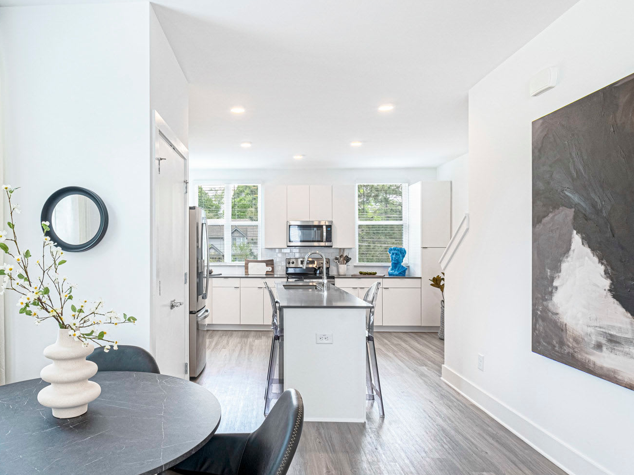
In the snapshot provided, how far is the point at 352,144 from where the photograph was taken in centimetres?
571

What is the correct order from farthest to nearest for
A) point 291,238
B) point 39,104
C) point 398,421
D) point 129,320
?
point 291,238
point 398,421
point 39,104
point 129,320

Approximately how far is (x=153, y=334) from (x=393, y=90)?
285cm

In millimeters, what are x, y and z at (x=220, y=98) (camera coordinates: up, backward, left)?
(1273, -3891, 897)

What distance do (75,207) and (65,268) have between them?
0.36m

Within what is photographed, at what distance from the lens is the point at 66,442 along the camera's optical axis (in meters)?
1.14

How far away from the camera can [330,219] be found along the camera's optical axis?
705 centimetres

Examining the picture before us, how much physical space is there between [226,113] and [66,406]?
3.53m

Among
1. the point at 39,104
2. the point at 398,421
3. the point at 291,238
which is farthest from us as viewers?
the point at 291,238

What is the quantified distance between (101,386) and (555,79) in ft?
9.76

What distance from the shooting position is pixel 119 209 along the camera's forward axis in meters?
2.32

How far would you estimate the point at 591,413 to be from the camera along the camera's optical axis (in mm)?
2424

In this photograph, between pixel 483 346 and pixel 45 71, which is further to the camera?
pixel 483 346

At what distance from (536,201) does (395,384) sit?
84.0 inches

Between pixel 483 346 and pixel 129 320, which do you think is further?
pixel 483 346

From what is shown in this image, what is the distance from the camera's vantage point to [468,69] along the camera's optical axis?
11.4 ft

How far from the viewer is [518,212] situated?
312cm

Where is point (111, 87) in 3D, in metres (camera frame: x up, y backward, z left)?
(0.85, -2.34, 1.18)

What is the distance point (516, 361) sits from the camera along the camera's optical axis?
10.1 feet

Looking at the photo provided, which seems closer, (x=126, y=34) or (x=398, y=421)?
(x=126, y=34)

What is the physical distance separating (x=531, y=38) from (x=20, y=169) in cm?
330

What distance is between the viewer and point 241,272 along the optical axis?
7.14m

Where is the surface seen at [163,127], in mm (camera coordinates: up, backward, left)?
(681, -2584, 963)
